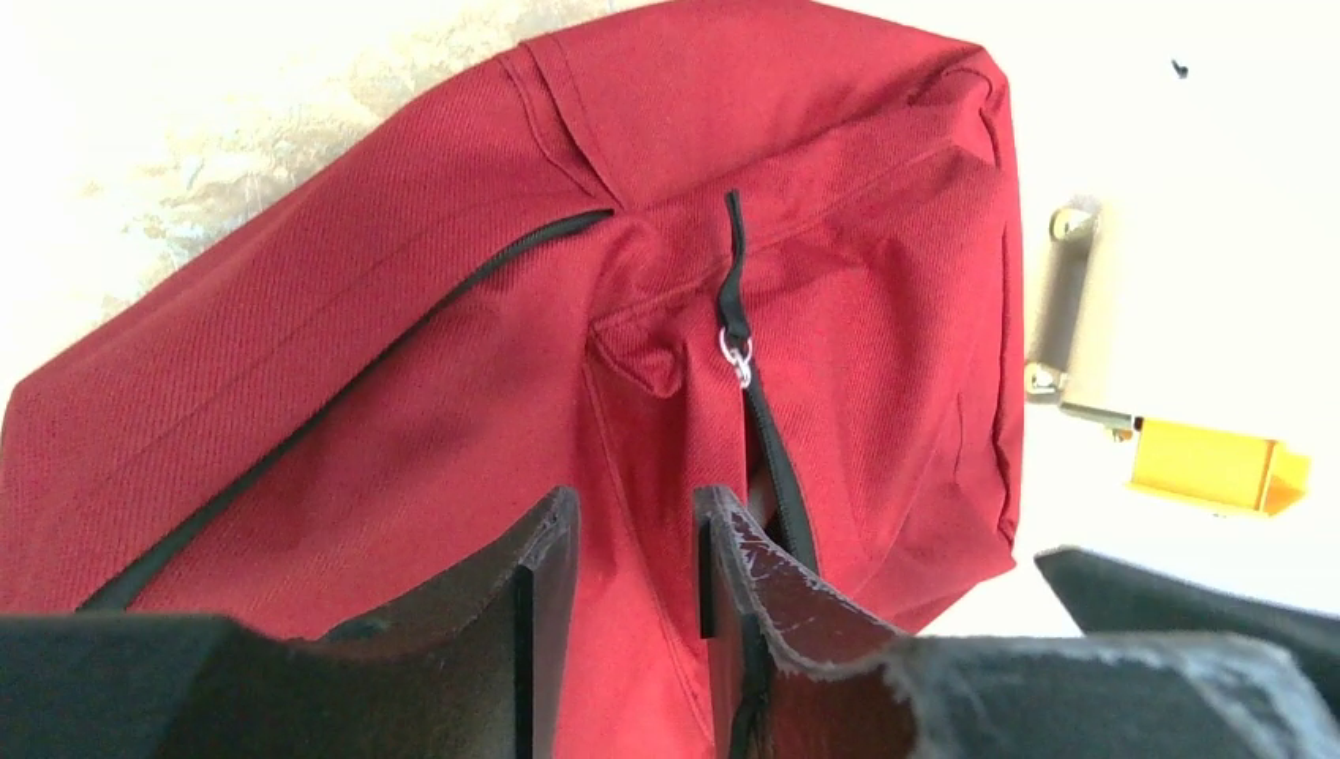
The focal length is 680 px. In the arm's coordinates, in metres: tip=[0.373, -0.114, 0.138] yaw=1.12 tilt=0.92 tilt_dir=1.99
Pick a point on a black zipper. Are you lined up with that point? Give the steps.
Black zipper: at (114, 596)
Where the gripper would land if it went straight down: (539, 456)
Gap right in the picture ≈ -0.091 m
Gap up in the picture ≈ -0.014 m
Picture right, in the arm's axes = (cos(yaw), sin(yaw)) = (cos(1.12), sin(1.12)) = (0.436, 0.900)
Picture up, in the arm's axes = (-sin(yaw), cos(yaw)) = (-0.900, 0.436)
Move = gap right × picture right + gap up × picture up = -0.091 × (0.436, 0.900) + (-0.014) × (-0.900, 0.436) = (-0.027, -0.088) m
Target = tip + move = (0.373, -0.114) + (-0.027, -0.088) = (0.346, -0.202) m
Length of the move = √((-0.027)² + (-0.088)²) = 0.092 m
Lined up (within 0.02 m)? 0.092 ≥ 0.02, so no
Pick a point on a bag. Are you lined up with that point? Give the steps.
Bag: at (634, 285)
Where the gripper would land if it went straight down: (539, 456)
Gap right in the picture ≈ 0.033 m
Gap up in the picture ≈ 0.045 m
Picture right, in the arm's axes = (cos(yaw), sin(yaw)) = (cos(1.12), sin(1.12)) = (0.436, 0.900)
Picture up, in the arm's axes = (-sin(yaw), cos(yaw)) = (-0.900, 0.436)
Move = gap right × picture right + gap up × picture up = 0.033 × (0.436, 0.900) + 0.045 × (-0.900, 0.436) = (-0.026, 0.049) m
Target = tip + move = (0.373, -0.114) + (-0.026, 0.049) = (0.347, -0.065) m
Length of the move = √((-0.026)² + 0.049²) = 0.055 m
Lined up (within 0.02 m)? 0.055 ≥ 0.02, so no
